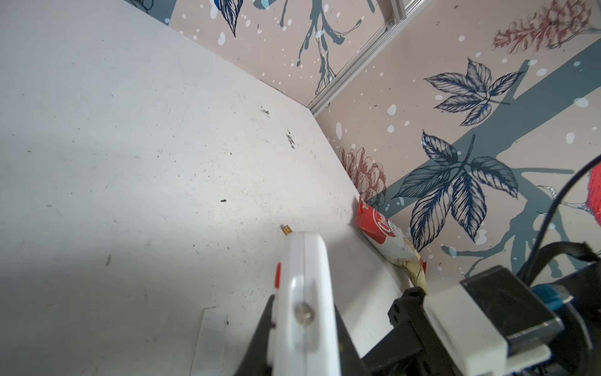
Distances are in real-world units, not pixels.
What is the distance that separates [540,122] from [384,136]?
37.2 cm

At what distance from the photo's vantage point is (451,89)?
0.631m

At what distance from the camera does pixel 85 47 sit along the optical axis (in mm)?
252

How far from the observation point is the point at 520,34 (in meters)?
0.547

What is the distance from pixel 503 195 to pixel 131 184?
2.606 ft

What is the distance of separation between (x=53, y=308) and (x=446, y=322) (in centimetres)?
23.3

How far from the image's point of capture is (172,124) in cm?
28.8

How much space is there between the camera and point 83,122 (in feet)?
0.675

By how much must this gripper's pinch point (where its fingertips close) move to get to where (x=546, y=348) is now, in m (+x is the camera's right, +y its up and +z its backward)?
(0.112, -0.018, -0.001)

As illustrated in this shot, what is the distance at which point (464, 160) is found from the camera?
2.009 feet

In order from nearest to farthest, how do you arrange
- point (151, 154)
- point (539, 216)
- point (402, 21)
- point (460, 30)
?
point (151, 154)
point (539, 216)
point (460, 30)
point (402, 21)

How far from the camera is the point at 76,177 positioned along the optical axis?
17.8 centimetres

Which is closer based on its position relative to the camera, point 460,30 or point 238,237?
point 238,237

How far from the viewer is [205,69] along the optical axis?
0.432 metres

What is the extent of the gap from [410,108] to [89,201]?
78.9 centimetres

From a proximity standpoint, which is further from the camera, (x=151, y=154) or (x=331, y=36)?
(x=331, y=36)

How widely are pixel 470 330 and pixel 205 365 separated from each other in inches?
7.47

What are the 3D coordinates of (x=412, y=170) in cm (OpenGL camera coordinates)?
(37.1, 3.9, -69.1)

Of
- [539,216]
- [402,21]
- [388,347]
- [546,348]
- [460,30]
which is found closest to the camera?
[546,348]

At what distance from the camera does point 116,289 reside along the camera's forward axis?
0.159m

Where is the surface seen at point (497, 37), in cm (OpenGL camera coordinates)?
(53.9, 37.0, -57.4)

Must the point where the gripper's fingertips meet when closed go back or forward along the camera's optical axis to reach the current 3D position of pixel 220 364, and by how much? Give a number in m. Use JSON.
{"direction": "forward", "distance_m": 0.087}

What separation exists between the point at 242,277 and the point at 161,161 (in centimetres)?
15.6

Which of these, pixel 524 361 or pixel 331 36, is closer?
pixel 524 361

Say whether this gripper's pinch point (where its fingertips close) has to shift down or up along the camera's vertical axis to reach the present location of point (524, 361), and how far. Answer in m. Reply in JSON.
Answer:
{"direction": "down", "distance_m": 0.025}

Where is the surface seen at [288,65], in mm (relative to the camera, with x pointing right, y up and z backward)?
(-34, 357, -685)

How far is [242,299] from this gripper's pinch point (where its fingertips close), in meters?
0.159
